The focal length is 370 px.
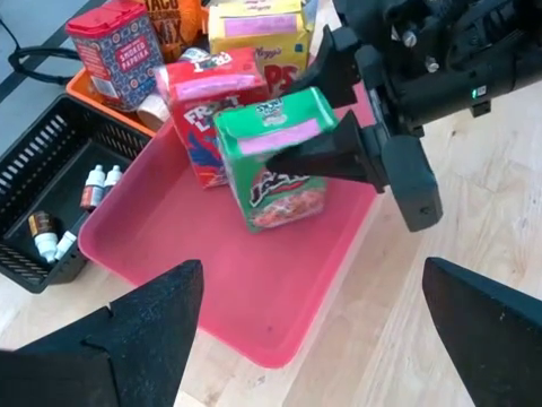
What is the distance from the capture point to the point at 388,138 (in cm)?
19.7

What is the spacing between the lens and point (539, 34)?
0.569ft

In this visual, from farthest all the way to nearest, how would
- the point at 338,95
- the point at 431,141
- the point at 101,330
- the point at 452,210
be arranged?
the point at 431,141
the point at 452,210
the point at 338,95
the point at 101,330

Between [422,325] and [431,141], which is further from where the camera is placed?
[431,141]

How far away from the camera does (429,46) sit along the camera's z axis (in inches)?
7.25

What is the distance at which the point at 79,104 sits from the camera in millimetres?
341

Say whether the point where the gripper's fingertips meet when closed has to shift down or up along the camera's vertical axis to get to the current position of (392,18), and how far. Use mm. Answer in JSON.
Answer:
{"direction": "up", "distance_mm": 107}

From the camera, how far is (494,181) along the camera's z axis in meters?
0.359

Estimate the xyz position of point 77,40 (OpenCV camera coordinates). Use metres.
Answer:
(-0.168, -0.141, 0.318)

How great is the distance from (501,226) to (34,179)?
0.446m

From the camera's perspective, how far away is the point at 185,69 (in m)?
0.255

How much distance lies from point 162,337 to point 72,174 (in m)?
0.342

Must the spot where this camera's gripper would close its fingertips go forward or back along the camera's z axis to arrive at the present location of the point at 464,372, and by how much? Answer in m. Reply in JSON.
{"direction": "back", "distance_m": 0.023}

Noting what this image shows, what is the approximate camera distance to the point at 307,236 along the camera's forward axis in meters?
0.341

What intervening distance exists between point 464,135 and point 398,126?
0.687 ft

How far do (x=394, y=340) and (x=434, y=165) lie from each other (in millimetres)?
177

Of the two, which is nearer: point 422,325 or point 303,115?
point 303,115

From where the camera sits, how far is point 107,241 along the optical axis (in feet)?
1.022

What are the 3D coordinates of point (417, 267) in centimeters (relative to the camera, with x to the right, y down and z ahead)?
(13.3, 5.8, 32.8)

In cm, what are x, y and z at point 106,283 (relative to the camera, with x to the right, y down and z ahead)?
(-14.7, 7.2, 32.8)

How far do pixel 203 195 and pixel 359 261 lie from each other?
0.528ft

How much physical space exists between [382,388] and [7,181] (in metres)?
0.368

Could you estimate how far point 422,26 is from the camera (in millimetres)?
174

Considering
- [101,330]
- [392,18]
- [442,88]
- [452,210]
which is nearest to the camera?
[101,330]

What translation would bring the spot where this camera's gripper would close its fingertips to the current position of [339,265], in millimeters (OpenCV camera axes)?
(50, 36, 221)

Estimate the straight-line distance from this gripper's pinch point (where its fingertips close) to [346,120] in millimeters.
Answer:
128

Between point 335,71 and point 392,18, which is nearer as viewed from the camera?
point 392,18
